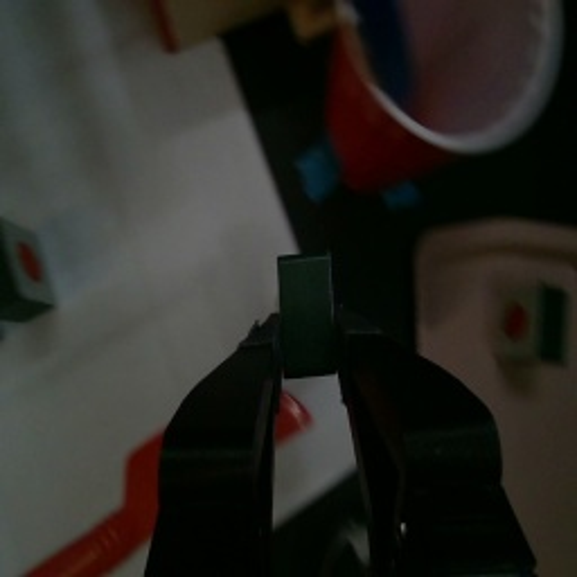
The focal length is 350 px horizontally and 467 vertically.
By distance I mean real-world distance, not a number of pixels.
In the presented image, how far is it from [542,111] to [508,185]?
5.7cm

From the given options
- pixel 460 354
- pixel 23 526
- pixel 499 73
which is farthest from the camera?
pixel 460 354

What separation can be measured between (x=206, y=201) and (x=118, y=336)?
0.083 metres

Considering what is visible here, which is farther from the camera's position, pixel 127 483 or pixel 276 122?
pixel 276 122

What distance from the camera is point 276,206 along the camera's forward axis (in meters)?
0.235

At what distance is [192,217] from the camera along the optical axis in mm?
227

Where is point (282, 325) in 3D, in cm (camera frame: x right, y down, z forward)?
(-0.3, 0.9, 12.0)

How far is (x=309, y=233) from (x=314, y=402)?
0.083m

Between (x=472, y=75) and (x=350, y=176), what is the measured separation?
78 millimetres

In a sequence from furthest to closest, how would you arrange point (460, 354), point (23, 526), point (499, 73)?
point (460, 354) > point (23, 526) > point (499, 73)

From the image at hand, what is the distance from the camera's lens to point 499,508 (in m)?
0.068

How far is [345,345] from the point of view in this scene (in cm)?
11.2

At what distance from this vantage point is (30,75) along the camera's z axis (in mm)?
220

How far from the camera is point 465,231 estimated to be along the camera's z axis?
245 mm

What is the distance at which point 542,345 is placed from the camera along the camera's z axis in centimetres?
21.4

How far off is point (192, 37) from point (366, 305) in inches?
6.84

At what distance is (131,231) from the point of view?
22.1cm

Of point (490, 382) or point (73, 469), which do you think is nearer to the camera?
point (73, 469)

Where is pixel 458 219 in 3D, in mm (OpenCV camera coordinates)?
(122, -38, 254)

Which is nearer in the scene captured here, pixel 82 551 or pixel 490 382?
pixel 82 551

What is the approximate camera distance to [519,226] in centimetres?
25.1

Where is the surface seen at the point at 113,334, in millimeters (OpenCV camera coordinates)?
(-108, 21, 215)

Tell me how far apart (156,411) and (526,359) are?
0.761 ft
